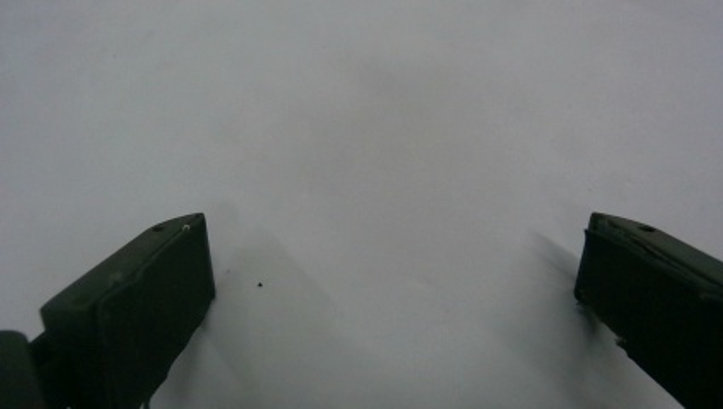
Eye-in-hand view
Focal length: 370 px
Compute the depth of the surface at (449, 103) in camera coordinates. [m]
0.123m
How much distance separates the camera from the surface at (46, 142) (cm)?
11.7cm
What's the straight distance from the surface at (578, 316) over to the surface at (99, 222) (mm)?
133mm
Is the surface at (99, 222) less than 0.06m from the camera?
No
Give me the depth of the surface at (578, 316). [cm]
9.4cm
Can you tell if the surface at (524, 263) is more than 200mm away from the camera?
No
